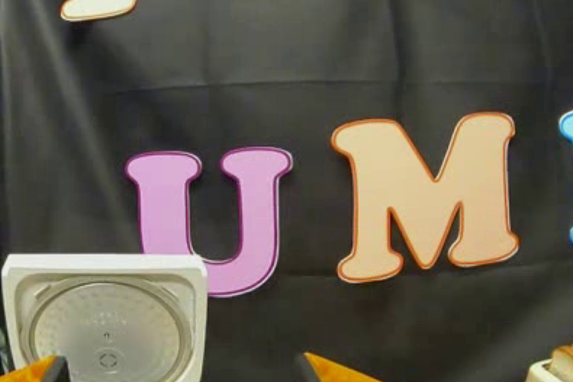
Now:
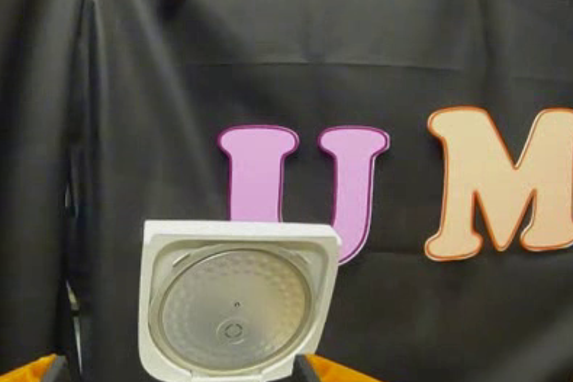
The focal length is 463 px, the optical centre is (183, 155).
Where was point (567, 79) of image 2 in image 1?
[496, 79]
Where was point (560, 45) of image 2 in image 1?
[486, 44]
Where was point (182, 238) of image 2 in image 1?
[40, 272]
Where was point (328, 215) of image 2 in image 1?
[235, 240]
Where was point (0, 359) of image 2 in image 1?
out of view
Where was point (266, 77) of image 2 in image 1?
[167, 102]
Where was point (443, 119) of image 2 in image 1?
[348, 134]
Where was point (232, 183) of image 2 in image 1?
[141, 211]
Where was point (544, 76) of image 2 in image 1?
[469, 78]
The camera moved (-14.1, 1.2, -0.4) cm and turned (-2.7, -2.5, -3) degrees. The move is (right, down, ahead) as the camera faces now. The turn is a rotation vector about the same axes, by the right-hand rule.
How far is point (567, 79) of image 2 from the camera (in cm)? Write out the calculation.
In image 1: (496, 79)
Lens distortion: too large to triangulate
Depth ≈ 63.5 cm
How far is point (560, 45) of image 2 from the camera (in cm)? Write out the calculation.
In image 1: (486, 44)
Lens distortion: too large to triangulate
Depth ≈ 64.2 cm
